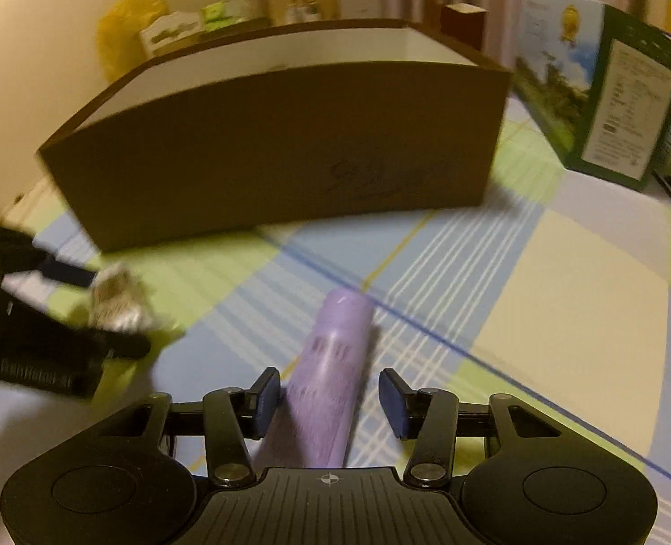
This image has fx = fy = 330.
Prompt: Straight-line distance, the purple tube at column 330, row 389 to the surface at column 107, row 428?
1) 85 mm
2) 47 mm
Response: 1) 85 mm

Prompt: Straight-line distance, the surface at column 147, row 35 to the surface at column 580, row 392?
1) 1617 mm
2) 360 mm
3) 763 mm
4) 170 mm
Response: 1) 1617 mm

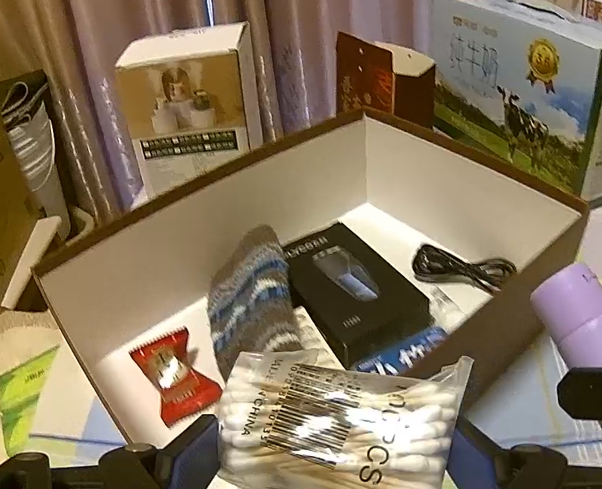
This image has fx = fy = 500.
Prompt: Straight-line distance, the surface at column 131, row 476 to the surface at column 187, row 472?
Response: 29 mm

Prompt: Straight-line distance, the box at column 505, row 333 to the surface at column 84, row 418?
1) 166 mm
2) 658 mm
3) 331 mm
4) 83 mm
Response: 3) 331 mm

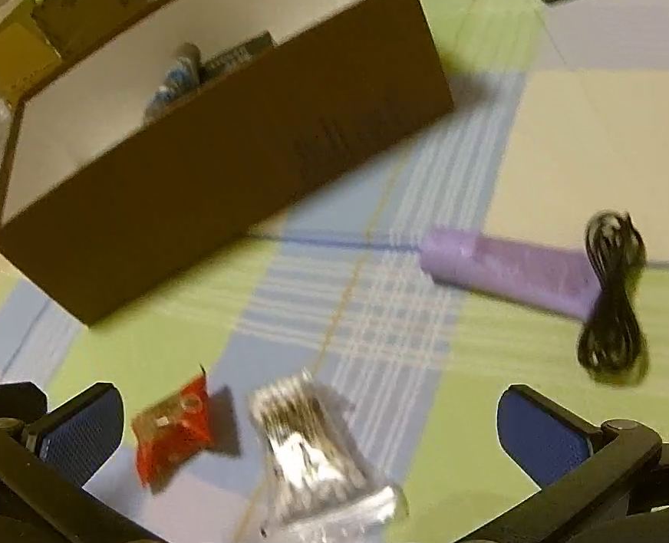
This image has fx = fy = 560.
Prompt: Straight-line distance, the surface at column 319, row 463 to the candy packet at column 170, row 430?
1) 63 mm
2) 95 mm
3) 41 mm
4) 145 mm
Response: 2) 95 mm

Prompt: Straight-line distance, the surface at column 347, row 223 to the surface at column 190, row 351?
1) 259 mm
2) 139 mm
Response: 2) 139 mm

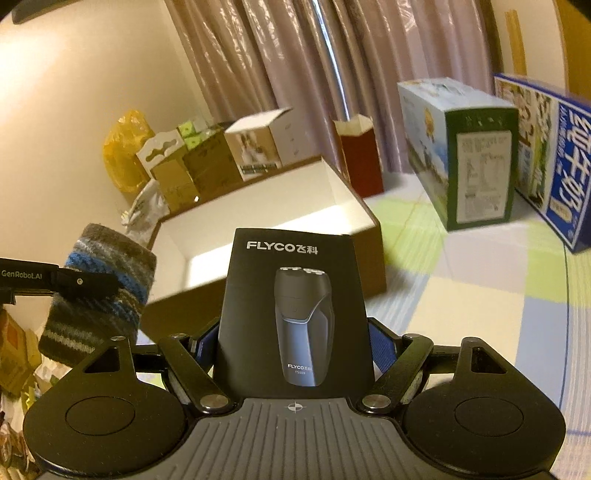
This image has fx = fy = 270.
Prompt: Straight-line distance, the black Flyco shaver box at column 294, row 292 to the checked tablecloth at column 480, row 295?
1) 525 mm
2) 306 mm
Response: 2) 306 mm

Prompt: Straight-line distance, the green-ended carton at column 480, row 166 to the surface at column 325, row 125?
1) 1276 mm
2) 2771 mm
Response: 1) 1276 mm

